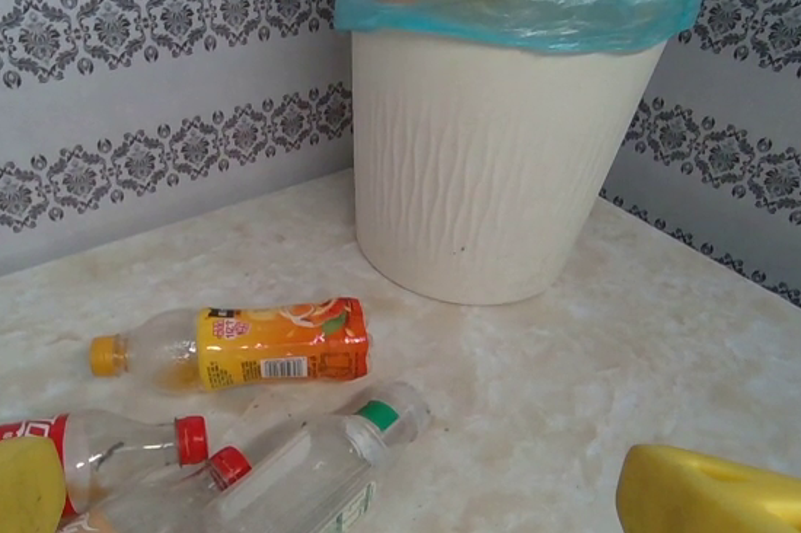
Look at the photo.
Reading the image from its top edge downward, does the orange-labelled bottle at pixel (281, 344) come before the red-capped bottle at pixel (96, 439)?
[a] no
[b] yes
b
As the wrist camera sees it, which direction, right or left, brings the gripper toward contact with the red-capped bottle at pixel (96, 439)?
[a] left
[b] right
a
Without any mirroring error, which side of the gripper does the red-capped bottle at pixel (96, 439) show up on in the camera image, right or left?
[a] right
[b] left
b
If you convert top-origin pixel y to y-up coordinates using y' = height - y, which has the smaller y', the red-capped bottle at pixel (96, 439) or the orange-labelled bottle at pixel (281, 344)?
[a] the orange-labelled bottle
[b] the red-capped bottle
b
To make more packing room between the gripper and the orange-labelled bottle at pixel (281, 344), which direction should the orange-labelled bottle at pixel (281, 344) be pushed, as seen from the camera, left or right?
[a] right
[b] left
b
